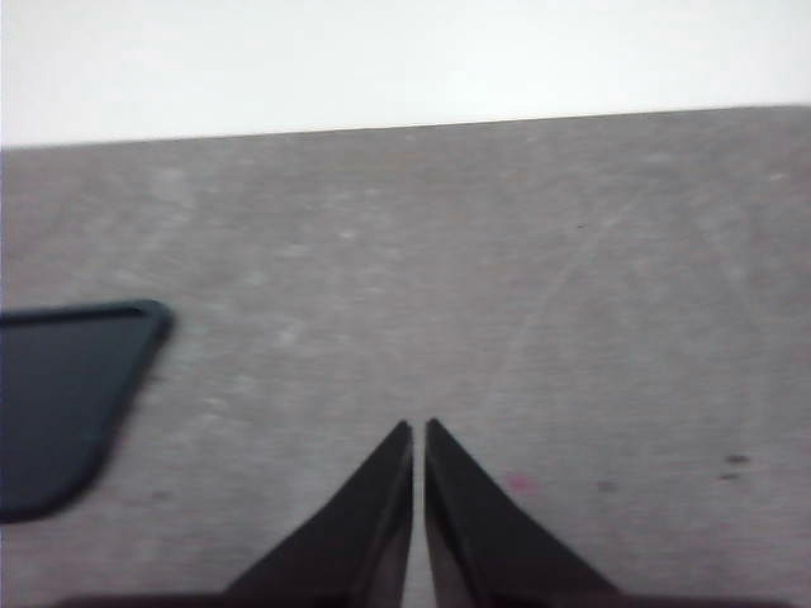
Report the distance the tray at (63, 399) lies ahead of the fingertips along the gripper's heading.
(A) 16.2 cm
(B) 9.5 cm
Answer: (A) 16.2 cm
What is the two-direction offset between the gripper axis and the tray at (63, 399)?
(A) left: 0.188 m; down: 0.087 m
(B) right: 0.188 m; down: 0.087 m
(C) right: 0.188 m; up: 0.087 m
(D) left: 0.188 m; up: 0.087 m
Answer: (A) left: 0.188 m; down: 0.087 m
